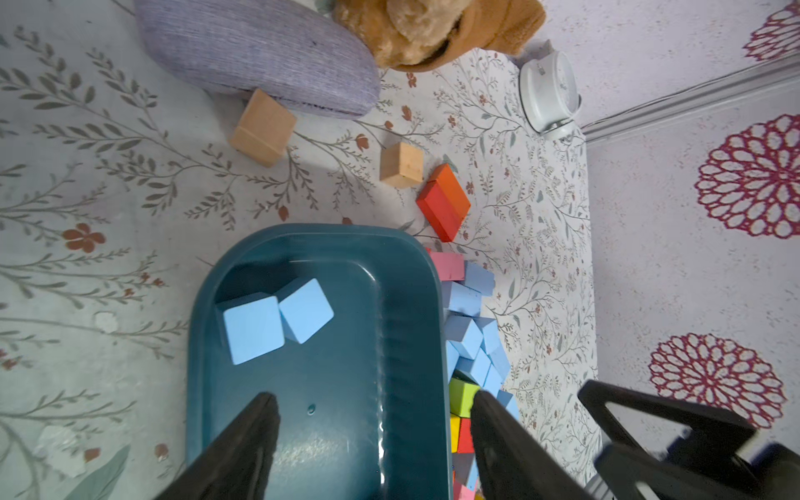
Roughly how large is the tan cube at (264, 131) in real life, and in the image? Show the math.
Actual size: about 3.8 cm
Edge pixels: (250, 157), (279, 104)
Size in the image = sqrt((279 - 250)^2 + (157 - 104)^2) = 60 px
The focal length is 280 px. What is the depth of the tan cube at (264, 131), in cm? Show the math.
Depth = focal length * actual size / size in the image = 280 * 3.8 / 60 = 17.7 cm
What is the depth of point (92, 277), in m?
0.147
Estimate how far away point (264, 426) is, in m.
0.074
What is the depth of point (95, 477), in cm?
14.3
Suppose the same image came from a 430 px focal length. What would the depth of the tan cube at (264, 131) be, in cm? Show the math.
Depth = focal length * actual size / size in the image = 430 * 3.8 / 60 = 27.2 cm
